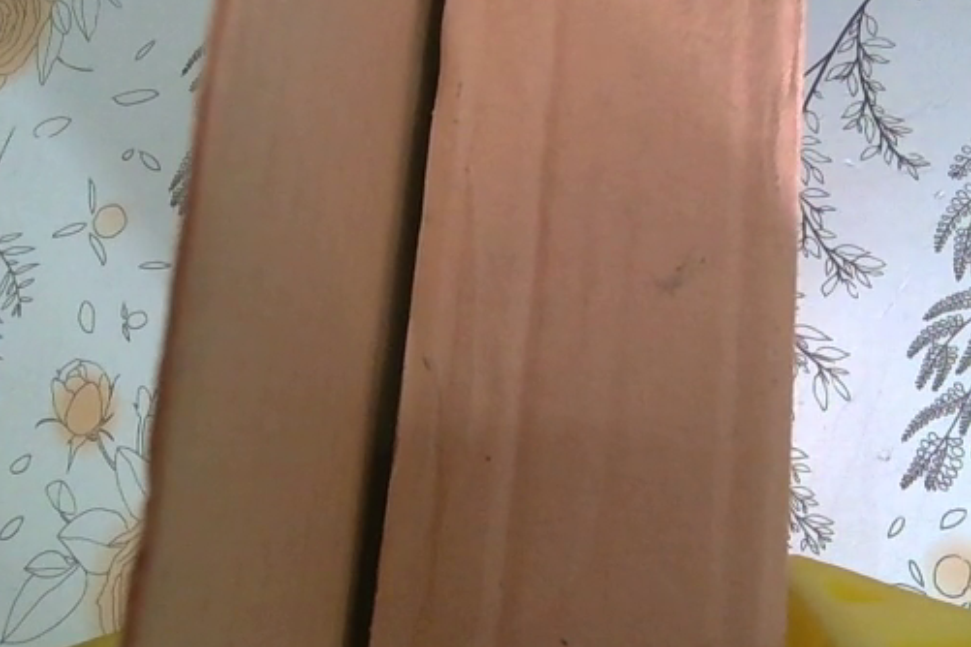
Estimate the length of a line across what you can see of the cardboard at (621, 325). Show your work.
Actual span: about 3.6 cm
Edges: (412, 316), (792, 334)
Apparent span = sqrt((792 - 412)^2 + (334 - 316)^2) = 380 px
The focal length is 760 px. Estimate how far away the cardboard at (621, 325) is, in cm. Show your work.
Depth = focal length * actual span / apparent span = 760 * 3.6 / 380 = 7.2 cm
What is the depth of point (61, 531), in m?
0.18
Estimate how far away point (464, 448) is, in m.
0.07
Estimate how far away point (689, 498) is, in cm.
6.8
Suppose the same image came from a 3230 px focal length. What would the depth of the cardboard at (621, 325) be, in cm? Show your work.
Depth = focal length * actual span / apparent span = 3230 * 3.6 / 380 = 30.6 cm
